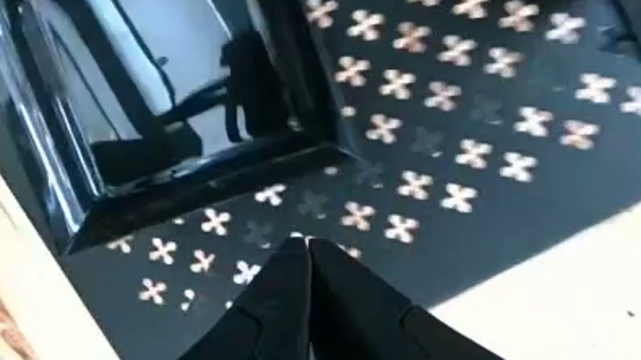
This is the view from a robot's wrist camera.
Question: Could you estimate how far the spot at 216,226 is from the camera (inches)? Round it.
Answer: 5in

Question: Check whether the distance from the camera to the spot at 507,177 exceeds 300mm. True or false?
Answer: false

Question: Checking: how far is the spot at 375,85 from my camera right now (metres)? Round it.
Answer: 0.13m

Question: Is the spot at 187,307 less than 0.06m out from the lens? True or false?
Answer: false

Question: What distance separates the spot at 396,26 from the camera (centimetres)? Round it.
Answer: 13cm

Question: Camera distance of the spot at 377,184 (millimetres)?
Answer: 133mm

